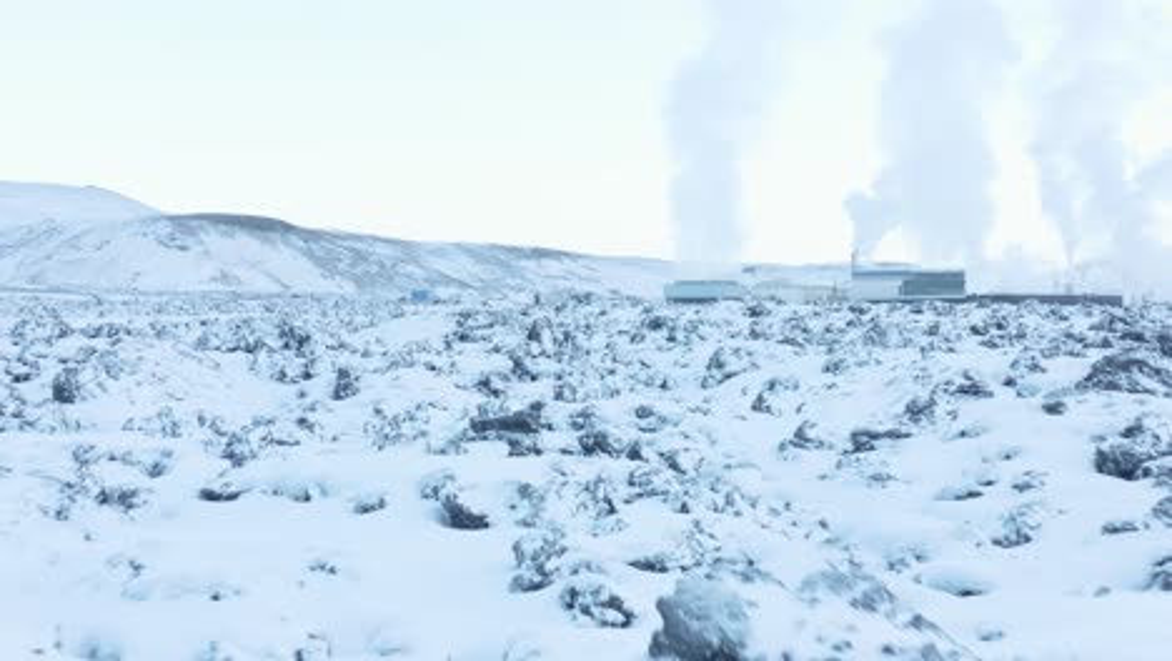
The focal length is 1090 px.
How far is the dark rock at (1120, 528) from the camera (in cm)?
1089.1
